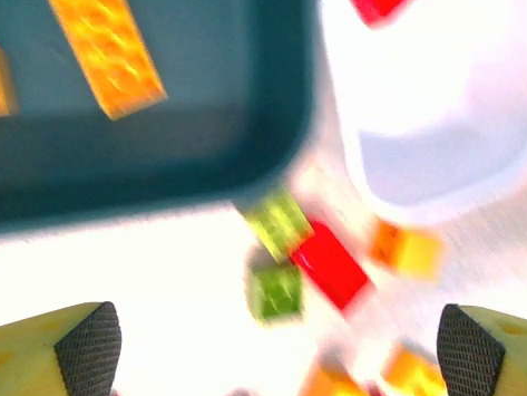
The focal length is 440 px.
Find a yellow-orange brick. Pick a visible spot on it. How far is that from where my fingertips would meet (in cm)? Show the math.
Where the fingertips would meet: at (278, 326), depth ≈ 9.3 cm
Yellow-orange brick: at (88, 2), depth ≈ 21.2 cm
Ahead = object depth - fingertip depth = 21.2 - 9.3 = 11.9 cm
Right of the fingertips ≈ -9.2 cm
Down from the fingertips ≈ -11.5 cm
Distance = √(ahead² + right² + down²) = √(11.9² + (-9.2)² + (-11.5)²) = 18.9 cm
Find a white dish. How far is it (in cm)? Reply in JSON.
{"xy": [442, 89], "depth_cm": 33.3}
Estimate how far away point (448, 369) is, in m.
0.09
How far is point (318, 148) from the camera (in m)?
0.30
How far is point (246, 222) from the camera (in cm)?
28.1
